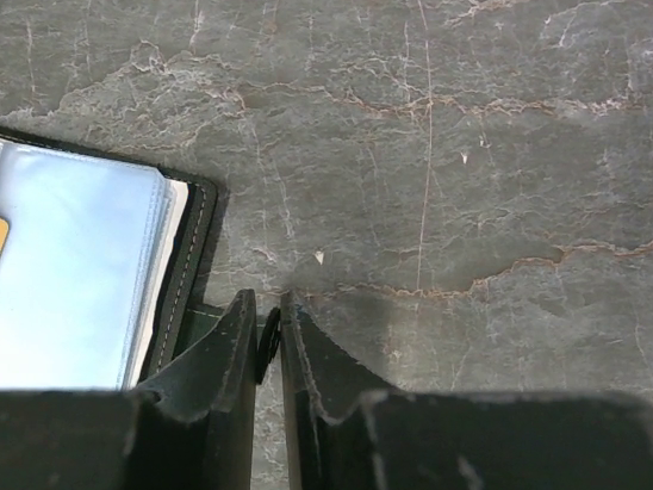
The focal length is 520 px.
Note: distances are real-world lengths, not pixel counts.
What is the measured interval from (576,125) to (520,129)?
17 millimetres

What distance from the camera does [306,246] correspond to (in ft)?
0.56

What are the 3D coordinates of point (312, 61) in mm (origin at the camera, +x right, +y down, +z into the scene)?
(-5, -62, 174)

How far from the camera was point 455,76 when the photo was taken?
0.570ft

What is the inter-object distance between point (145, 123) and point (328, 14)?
7.3cm

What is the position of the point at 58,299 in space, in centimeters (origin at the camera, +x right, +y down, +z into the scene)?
(-8.9, 1.8, 16.2)

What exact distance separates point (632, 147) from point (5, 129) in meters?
0.21

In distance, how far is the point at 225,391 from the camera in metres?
0.08

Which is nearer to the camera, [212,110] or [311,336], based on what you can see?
[311,336]

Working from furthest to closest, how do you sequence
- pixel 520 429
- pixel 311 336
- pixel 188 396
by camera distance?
pixel 311 336 > pixel 188 396 > pixel 520 429

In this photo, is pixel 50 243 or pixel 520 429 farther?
pixel 50 243

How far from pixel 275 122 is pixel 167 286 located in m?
0.07

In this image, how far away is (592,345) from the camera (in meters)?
0.17

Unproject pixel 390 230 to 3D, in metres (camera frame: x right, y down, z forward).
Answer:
(0.020, -0.005, 0.172)

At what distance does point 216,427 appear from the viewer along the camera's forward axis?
6.6 cm

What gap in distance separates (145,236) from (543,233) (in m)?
0.13

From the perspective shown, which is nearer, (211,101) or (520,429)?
(520,429)

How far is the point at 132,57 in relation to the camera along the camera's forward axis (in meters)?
0.17

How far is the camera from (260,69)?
6.87 inches

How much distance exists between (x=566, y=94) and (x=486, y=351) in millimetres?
86

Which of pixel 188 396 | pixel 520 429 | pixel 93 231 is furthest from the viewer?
pixel 93 231

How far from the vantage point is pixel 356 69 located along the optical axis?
0.17 m

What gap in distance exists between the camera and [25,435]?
3.0cm
